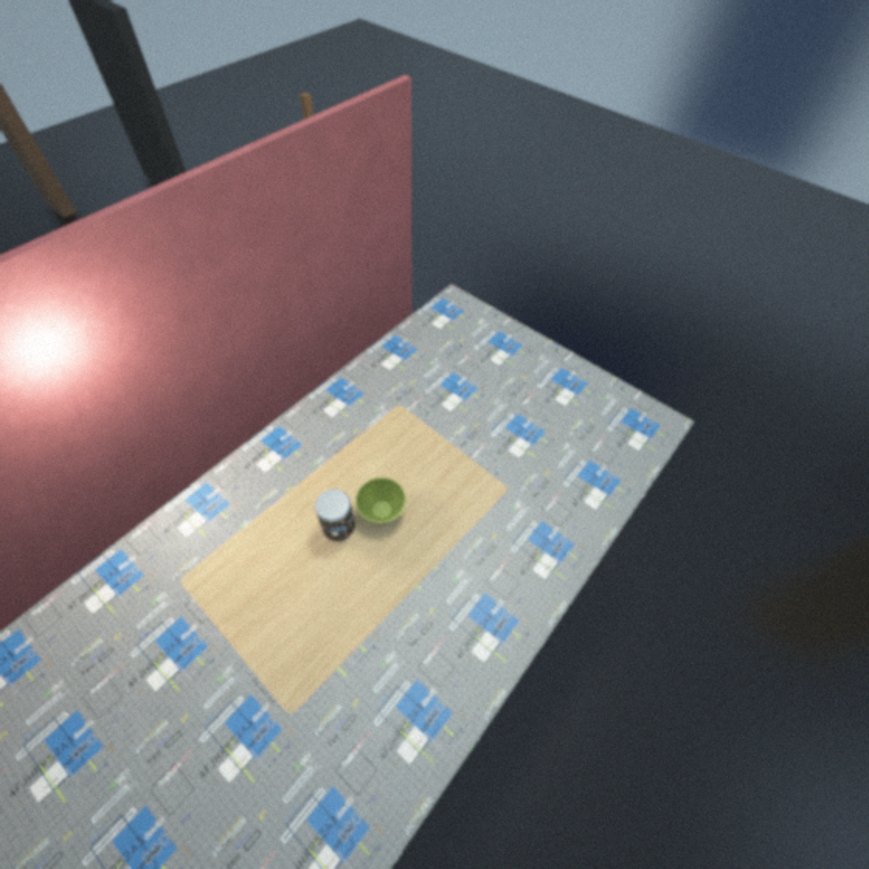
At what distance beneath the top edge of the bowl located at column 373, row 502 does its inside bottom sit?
5.0 cm
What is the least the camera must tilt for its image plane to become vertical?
55°
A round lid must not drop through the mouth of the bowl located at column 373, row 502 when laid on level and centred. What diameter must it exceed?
10.4 cm
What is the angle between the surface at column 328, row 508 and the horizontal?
1°
